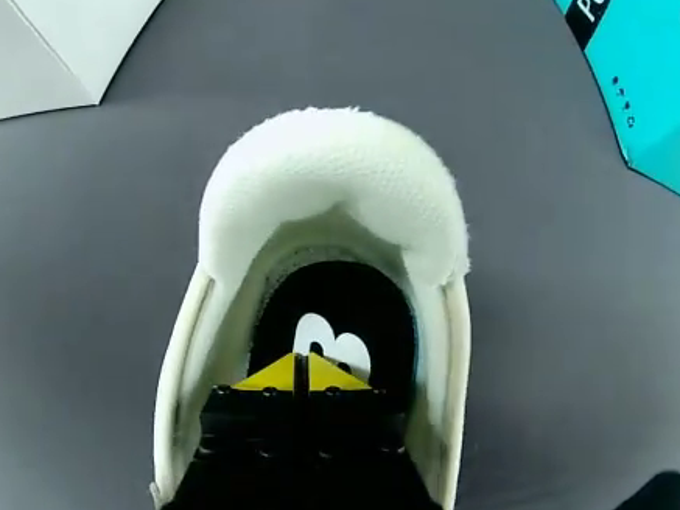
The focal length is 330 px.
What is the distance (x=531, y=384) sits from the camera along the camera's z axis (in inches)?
5.84

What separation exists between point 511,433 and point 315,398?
0.135 m

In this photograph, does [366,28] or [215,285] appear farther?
[366,28]

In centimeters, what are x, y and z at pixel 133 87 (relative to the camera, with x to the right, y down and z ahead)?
(-14.4, -11.8, 17.5)

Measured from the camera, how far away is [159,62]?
0.180m

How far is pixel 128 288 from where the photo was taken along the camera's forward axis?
0.485 ft

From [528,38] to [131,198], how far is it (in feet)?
1.082

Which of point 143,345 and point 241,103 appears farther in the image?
point 241,103

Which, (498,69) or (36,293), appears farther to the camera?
(498,69)

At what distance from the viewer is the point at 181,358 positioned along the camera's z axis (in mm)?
70

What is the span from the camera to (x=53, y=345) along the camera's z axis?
13.7 cm

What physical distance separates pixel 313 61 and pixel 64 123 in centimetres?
19.5

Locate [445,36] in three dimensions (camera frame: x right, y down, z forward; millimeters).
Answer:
(83, -158, 194)

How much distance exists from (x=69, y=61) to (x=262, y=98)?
0.135m

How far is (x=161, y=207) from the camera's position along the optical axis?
15.8 cm

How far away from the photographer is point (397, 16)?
0.196 m

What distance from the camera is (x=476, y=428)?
143 millimetres
